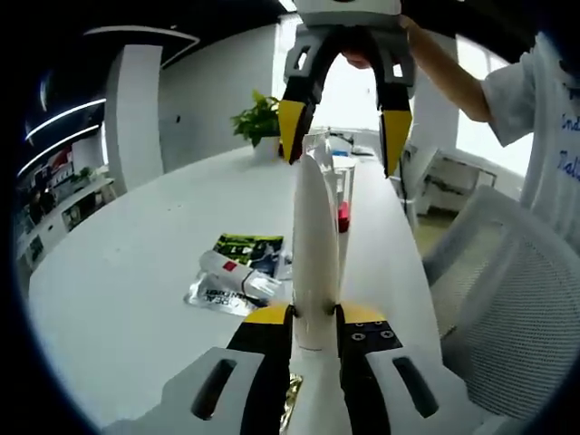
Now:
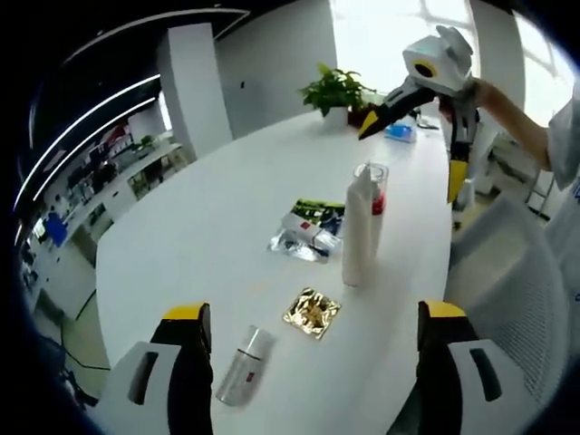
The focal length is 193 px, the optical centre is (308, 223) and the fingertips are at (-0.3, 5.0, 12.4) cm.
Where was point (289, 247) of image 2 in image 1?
[212, 299]
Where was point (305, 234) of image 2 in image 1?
[231, 278]
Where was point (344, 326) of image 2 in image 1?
[315, 409]
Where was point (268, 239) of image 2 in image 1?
[186, 288]
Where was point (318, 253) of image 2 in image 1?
[253, 304]
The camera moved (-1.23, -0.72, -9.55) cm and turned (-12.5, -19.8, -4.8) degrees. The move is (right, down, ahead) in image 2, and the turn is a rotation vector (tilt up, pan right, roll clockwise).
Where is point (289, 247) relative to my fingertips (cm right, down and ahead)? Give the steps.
Match in image 1: (212, 299)
Lens distortion: too large to triangulate
Depth ≈ 35.1 cm
Right of the camera = (x − centre x) × depth ÷ focal length = (289 − 308) × 35.1 ÷ 193 = -3.5 cm
Down from the camera = (y − centre y) × depth ÷ focal length = (247 − 223) × 35.1 ÷ 193 = 4.4 cm
From the fingertips = (right, down, depth) − fingertips = (-3.5, 4.4, 35.1) − (-0.3, 5.0, 12.4) = (-3.2, -0.6, 22.7) cm
Between the fingers? no
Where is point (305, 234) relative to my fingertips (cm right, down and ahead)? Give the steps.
Match in image 1: (231, 278)
Lens distortion: small
With the camera's turn undone = (231, 278) rotated by (12.5, 19.8, 4.8) degrees = (301, 229)
Shift in y = 229 − 234 = -5 px, too small to triangulate
Depth ≈ 33.2 cm
Right of the camera = (x − centre x) × depth ÷ focal length = (305 − 308) × 33.2 ÷ 193 = -0.5 cm
Down from the camera = (y − centre y) × depth ÷ focal length = (234 − 223) × 33.2 ÷ 193 = 1.9 cm
From the fingertips = (right, down, depth) − fingertips = (-0.5, 1.9, 33.2) − (-0.3, 5.0, 12.4) = (-0.2, -3.1, 20.8) cm
Between the fingers? no
